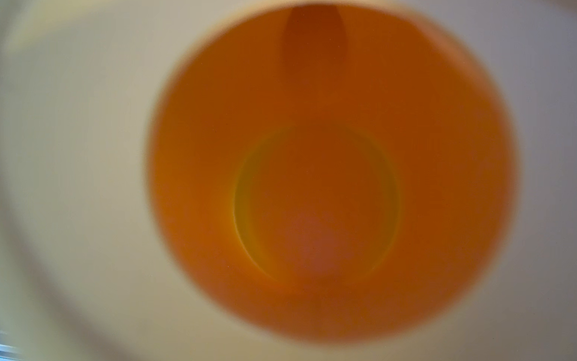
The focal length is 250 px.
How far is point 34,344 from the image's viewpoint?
5.3cm

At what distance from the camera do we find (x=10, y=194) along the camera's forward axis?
62 mm

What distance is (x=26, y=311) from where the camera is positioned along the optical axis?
56 mm

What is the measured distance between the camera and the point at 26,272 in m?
0.058
